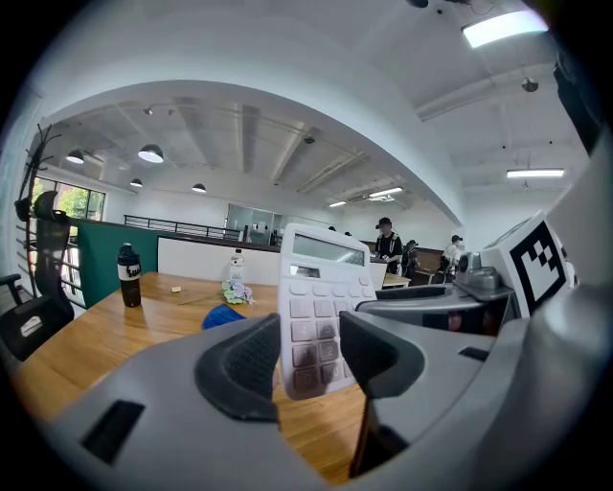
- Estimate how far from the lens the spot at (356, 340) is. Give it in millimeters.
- I'd estimate 89 millimeters.
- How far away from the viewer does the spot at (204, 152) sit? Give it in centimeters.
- 362.6 centimeters from the camera.
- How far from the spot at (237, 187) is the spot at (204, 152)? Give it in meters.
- My estimate is 1.743 meters.
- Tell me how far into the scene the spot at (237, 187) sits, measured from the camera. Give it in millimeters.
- Approximately 5093 millimeters.
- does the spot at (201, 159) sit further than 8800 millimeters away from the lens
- No
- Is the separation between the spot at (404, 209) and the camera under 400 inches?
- Yes
